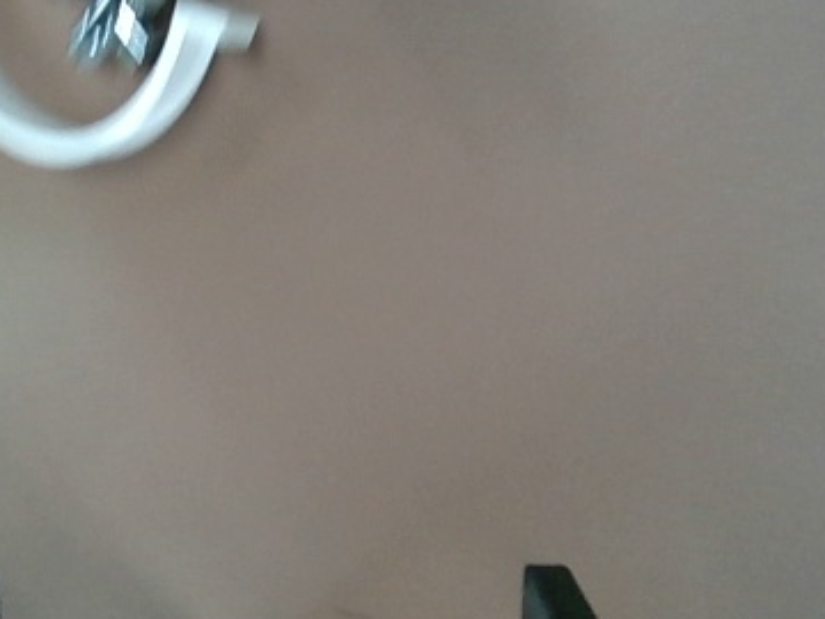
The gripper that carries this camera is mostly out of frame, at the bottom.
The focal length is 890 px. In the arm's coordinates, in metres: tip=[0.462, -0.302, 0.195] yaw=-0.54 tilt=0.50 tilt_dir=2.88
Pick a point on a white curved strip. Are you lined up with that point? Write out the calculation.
White curved strip: pixel (205, 28)
Where the gripper would land: (536, 332)
Gap right in the picture ≈ -0.130 m
Gap up in the picture ≈ 0.117 m
Picture right, in the arm's axes = (cos(yaw), sin(yaw)) = (cos(-0.54), sin(-0.54)) = (0.858, -0.514)
Picture up, in the arm's axes = (-sin(yaw), cos(yaw)) = (0.514, 0.858)
Move = gap right * picture right + gap up * picture up = -0.130 * (0.858, -0.514) + 0.117 * (0.514, 0.858) = (-0.051, 0.167) m
Target = tip + move = (0.462, -0.302) + (-0.051, 0.167) = (0.411, -0.135) m
Length of the move = sqrt((-0.051)^2 + 0.167^2) = 0.175 m
Lined up (within 0.02 m)? 0.175 >= 0.02, so no
